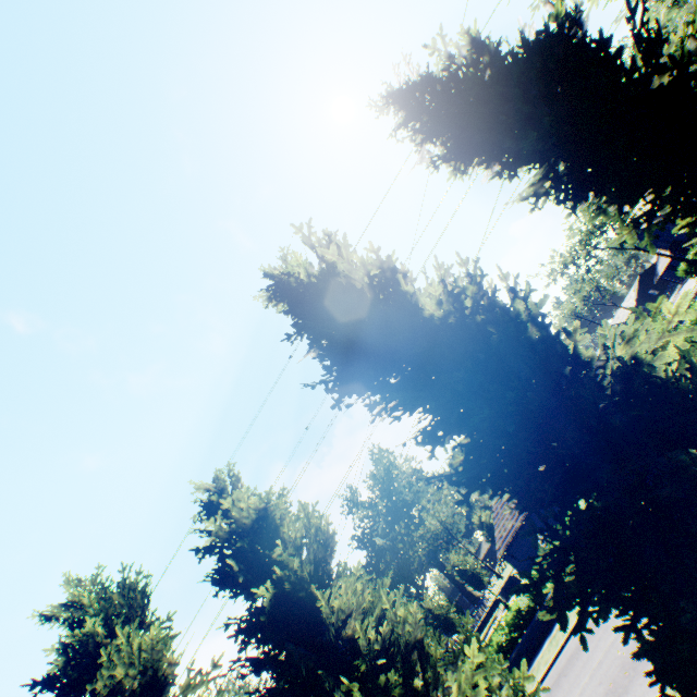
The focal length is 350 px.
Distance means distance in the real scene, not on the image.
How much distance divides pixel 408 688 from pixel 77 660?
26.7 feet

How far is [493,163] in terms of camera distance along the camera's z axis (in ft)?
27.5

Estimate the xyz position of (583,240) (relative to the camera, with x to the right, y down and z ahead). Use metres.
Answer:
(34.20, -15.79, 50.78)

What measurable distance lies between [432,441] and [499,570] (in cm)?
8240

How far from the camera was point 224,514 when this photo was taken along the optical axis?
27.8ft

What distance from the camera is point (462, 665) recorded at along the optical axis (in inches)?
212

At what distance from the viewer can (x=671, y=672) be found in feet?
12.3

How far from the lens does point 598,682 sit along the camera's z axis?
35.1 feet

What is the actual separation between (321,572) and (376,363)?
184 inches

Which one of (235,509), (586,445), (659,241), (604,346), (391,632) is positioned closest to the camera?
(586,445)

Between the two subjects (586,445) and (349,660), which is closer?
(586,445)

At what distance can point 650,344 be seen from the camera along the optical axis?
190 inches

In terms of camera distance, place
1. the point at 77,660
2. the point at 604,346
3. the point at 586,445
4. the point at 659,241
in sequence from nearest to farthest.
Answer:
1. the point at 586,445
2. the point at 604,346
3. the point at 77,660
4. the point at 659,241

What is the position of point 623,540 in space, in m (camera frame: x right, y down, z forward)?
(3.35, 2.34, 4.24)

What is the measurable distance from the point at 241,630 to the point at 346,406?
15.3 ft

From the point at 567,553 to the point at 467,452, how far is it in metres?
1.98

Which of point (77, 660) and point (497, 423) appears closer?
point (497, 423)

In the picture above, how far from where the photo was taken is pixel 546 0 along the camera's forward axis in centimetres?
631

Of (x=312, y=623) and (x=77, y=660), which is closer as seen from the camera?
(x=312, y=623)

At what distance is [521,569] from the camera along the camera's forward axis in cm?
2188

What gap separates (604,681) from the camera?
10.4 metres

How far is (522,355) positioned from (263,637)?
255 inches

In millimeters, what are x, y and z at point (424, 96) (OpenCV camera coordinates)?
(1897, -6319, 8734)
